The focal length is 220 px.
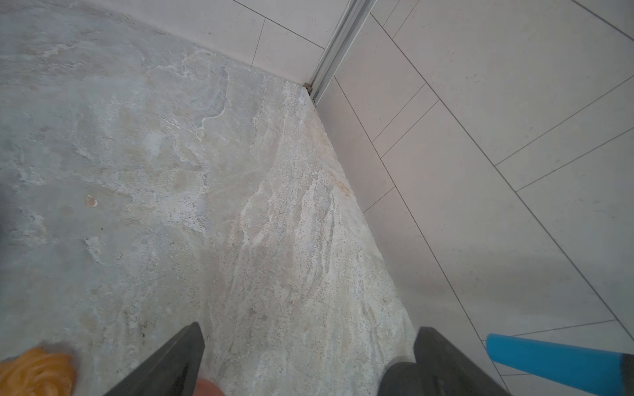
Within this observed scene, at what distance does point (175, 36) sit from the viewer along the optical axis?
380 mm

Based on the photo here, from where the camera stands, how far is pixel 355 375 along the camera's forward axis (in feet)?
0.77

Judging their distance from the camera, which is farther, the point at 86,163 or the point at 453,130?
the point at 453,130

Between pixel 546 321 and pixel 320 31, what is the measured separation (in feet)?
1.80

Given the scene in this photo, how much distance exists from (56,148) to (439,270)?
18.36 inches

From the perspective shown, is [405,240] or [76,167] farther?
[405,240]

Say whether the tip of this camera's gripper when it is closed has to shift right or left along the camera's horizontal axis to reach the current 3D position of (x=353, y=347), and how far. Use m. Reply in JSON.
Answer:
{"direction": "right", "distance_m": 0.051}

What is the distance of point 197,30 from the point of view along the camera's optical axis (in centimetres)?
38.5

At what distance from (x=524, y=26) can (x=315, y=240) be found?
333mm

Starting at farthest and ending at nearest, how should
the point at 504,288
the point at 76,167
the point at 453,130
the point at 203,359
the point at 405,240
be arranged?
the point at 405,240 > the point at 453,130 > the point at 504,288 > the point at 76,167 > the point at 203,359

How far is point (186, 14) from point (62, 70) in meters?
0.21

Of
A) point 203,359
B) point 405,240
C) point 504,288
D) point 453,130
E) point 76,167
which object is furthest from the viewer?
point 405,240

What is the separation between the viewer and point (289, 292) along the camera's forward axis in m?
0.24

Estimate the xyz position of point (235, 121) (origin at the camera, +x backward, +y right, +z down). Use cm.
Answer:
(-34.2, -11.0, -12.7)

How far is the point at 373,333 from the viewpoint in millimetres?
270

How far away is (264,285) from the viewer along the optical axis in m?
0.23

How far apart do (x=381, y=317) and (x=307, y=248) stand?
0.13 metres

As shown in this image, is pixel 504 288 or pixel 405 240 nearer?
pixel 504 288

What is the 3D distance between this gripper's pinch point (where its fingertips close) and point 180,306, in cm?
14.5

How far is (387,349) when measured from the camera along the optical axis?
26.8cm

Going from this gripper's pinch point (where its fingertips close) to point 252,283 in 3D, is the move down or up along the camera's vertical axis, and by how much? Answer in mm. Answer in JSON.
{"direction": "down", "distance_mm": 20}

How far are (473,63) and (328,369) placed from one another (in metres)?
0.39

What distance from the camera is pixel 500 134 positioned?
27.0 cm

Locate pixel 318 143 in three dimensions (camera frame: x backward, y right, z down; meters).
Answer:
(-0.424, 0.022, -0.118)

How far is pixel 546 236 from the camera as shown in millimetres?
241

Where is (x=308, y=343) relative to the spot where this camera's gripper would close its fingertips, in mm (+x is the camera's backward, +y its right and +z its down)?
(-131, 1, 76)

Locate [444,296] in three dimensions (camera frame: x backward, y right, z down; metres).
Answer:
(-0.325, 0.202, 0.118)
